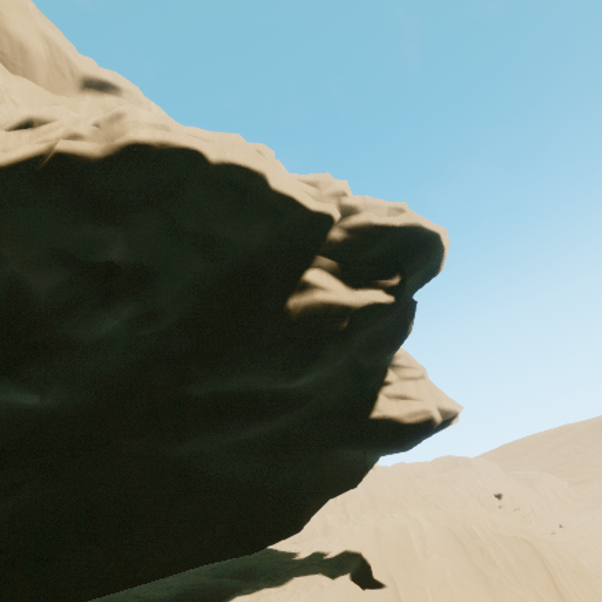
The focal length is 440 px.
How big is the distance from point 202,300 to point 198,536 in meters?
5.97

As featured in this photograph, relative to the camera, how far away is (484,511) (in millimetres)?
28473

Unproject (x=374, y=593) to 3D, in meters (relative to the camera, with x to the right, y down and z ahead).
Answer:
(1.64, 6.43, 9.87)

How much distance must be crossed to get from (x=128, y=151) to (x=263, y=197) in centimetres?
250

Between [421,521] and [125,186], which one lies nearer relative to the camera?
[125,186]

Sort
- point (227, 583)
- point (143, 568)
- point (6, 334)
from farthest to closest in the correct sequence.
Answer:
point (227, 583)
point (143, 568)
point (6, 334)

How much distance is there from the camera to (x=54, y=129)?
6.96 meters

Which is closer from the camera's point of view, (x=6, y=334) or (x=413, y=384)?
(x=6, y=334)

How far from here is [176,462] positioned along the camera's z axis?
1003cm

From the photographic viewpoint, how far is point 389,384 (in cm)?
1156

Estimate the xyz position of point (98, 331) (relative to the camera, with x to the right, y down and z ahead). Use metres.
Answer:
(-3.87, 0.57, 8.57)

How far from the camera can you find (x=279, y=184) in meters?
8.45

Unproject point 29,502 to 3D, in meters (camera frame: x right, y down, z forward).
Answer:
(-5.48, 4.05, 9.21)

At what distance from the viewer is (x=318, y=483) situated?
12.0 metres

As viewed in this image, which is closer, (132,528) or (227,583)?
(132,528)

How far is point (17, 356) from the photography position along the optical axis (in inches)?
313

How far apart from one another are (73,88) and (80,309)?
933 inches

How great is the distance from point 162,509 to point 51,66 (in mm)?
24870

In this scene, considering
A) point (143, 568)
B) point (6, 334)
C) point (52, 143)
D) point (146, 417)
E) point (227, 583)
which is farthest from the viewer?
point (227, 583)

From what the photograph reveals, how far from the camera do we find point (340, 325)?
9.48 metres

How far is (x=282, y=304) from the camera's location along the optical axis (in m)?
9.05

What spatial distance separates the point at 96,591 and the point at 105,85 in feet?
90.1

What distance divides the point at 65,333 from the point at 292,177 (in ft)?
17.3
